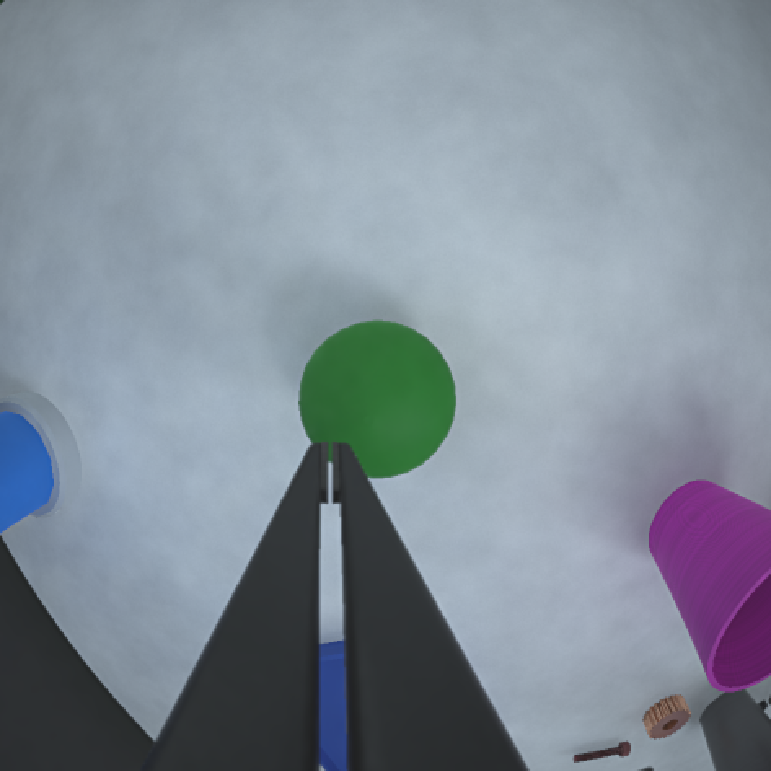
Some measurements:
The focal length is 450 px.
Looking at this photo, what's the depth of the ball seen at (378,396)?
Around 15.8 cm

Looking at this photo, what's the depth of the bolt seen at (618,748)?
Around 23.8 cm

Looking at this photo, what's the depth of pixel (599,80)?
Around 16.7 cm

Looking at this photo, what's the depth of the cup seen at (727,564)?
Around 12.9 cm

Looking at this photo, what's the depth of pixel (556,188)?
Around 18.7 cm

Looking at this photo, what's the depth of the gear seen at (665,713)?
Around 21.5 cm

